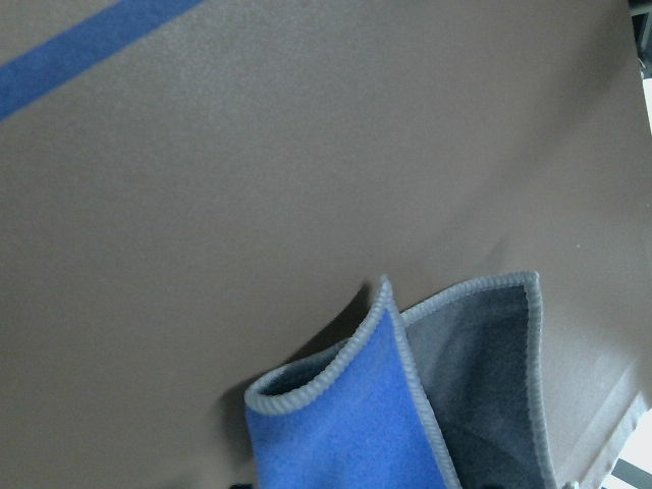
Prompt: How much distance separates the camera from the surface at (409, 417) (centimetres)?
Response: 19.8 cm

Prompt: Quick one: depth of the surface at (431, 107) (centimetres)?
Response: 19.2 cm

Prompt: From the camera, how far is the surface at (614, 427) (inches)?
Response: 13.5 in

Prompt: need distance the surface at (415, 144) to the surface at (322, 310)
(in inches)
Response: 3.0 in

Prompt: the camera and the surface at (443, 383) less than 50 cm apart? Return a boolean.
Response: True

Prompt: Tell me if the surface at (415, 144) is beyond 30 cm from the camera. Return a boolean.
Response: False

